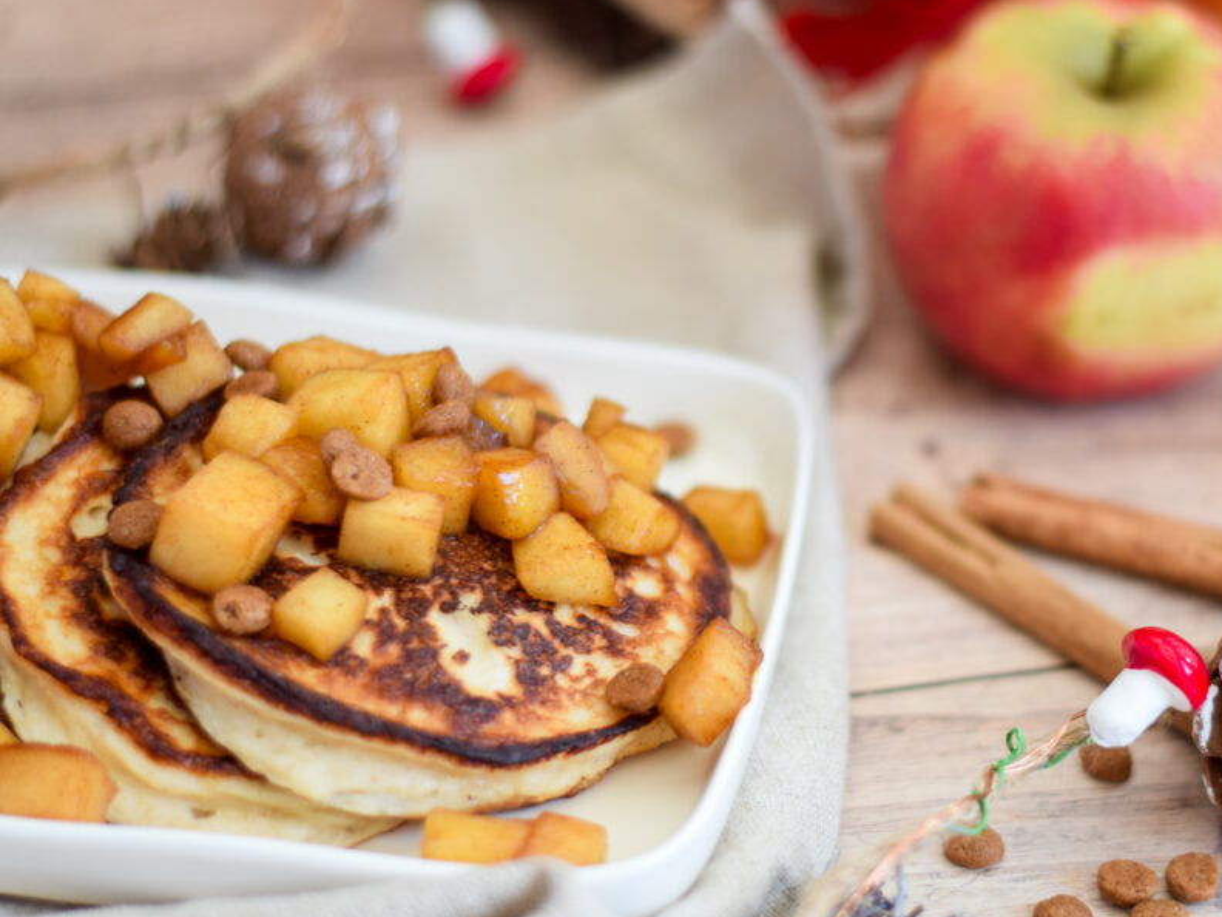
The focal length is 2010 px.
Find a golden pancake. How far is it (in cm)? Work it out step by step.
Pixel: (421, 661)
Edge pixels: (128, 615), (668, 666)
Span in the image = √((668 - 128)² + (666 - 615)²) = 542 px
Real span ≈ 8.6 cm
Distance = focal length · real span / span in the image = 2010 · 8.6 / 542 = 31.9 cm
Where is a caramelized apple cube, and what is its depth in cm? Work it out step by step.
Pixel: (222, 522)
Edge pixels: (167, 573), (278, 473)
Span in the image = √((278 - 167)² + (573 - 473)²) = 149 px
Real span ≈ 2.3 cm
Distance = focal length · real span / span in the image = 2010 · 2.3 / 149 = 31.0 cm
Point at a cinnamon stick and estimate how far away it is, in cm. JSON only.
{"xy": [1140, 542], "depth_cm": 41.3}
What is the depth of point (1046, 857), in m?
0.355
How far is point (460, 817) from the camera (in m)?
0.312
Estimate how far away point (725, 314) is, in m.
0.474
